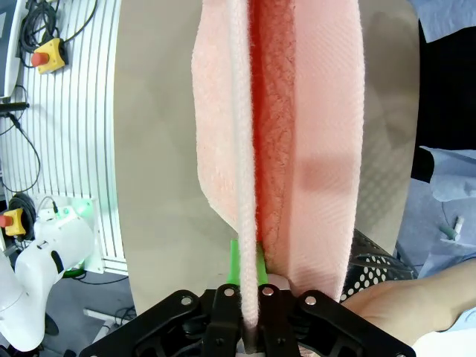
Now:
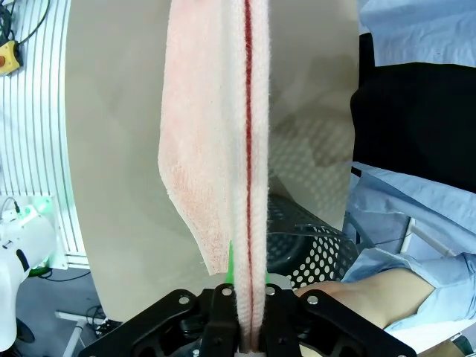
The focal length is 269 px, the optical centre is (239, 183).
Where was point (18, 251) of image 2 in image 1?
[54, 253]
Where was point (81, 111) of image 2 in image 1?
[131, 115]
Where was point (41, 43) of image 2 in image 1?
[88, 42]
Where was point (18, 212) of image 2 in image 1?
[56, 212]
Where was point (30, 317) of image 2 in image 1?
[58, 312]
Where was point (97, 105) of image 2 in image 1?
[148, 110]
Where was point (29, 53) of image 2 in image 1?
[75, 52]
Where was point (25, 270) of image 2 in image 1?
[59, 272]
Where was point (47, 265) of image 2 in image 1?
[82, 268]
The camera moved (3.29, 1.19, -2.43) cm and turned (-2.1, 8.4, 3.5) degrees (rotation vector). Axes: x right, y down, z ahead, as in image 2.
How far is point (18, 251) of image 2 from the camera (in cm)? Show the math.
Match in image 1: (54, 253)
Lens distortion: too large to triangulate
Depth by eye: about 47.8 cm
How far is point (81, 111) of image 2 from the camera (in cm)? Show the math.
Match in image 1: (131, 115)
Lens distortion: too large to triangulate
Depth by eye: about 44.7 cm
